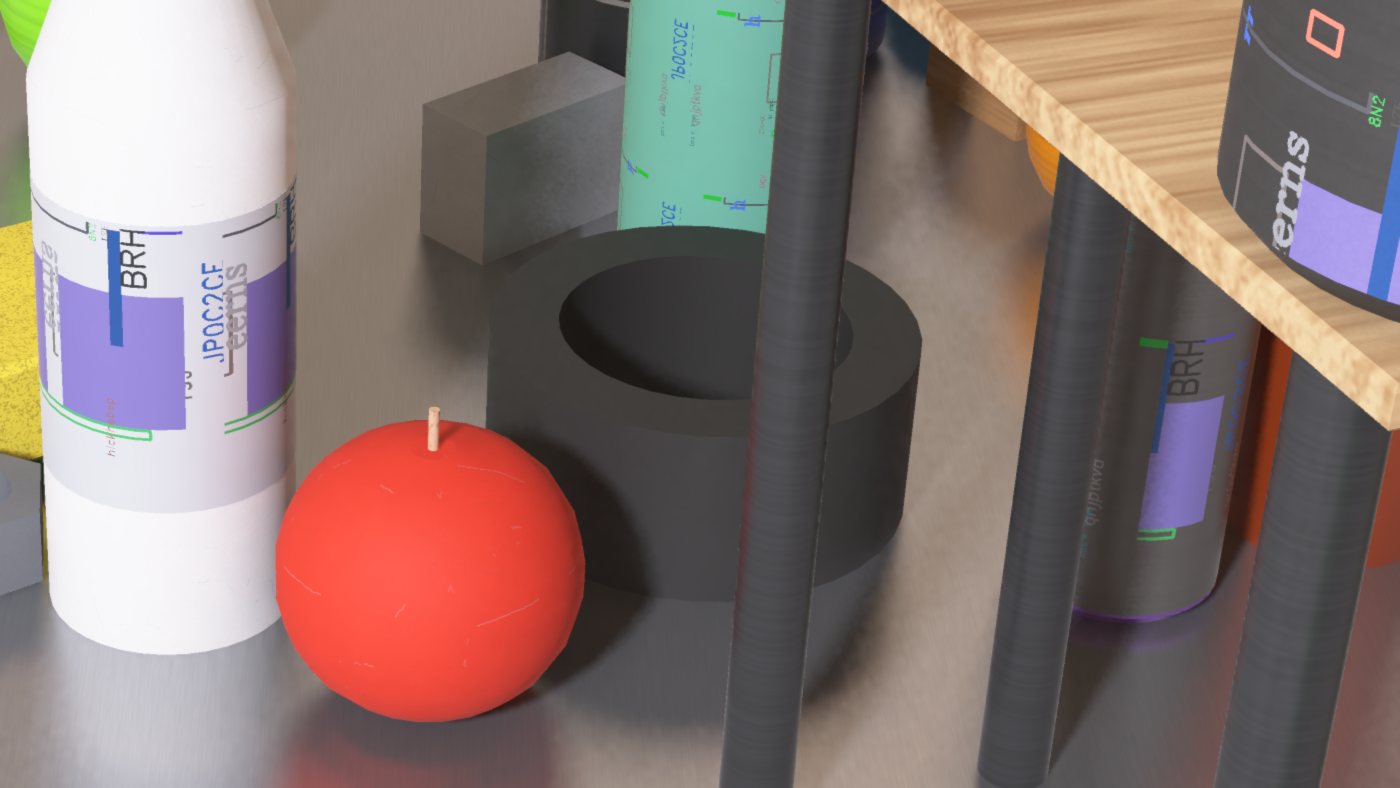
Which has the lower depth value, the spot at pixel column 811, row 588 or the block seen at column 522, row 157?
The spot at pixel column 811, row 588
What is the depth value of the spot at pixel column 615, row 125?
About 96 cm
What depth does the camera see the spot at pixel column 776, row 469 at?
About 66 cm
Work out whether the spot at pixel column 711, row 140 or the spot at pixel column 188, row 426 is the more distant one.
The spot at pixel column 711, row 140
